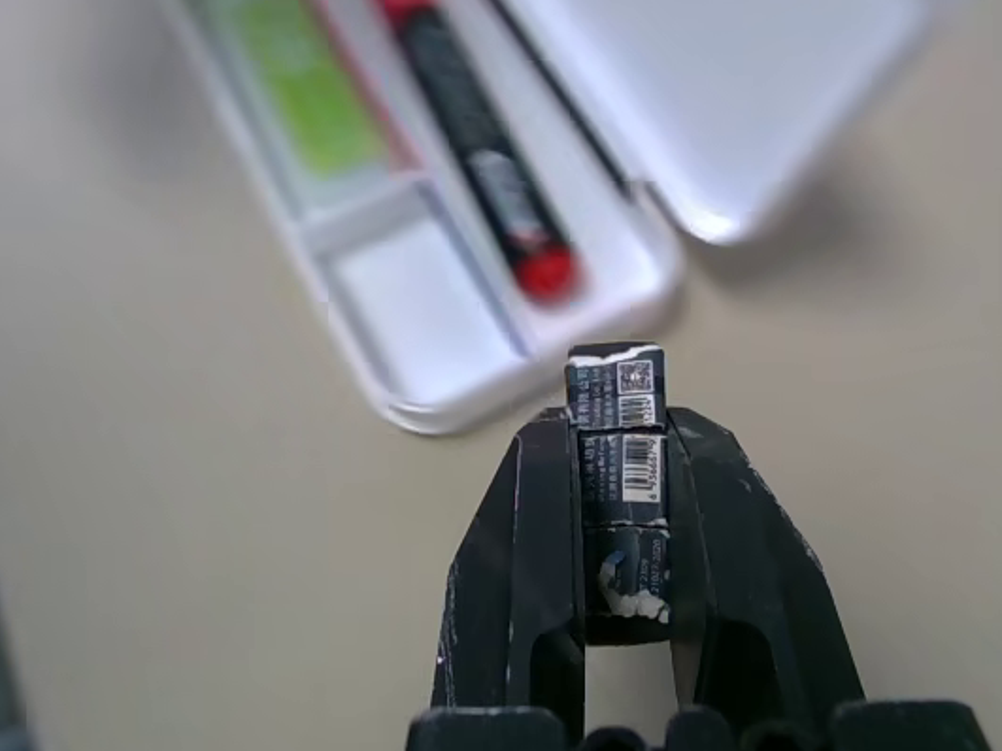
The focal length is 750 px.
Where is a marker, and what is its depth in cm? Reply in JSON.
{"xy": [542, 261], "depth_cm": 18.4}
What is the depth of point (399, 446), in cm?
18.5
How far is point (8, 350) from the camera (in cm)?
18.9
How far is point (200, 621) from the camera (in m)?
0.17
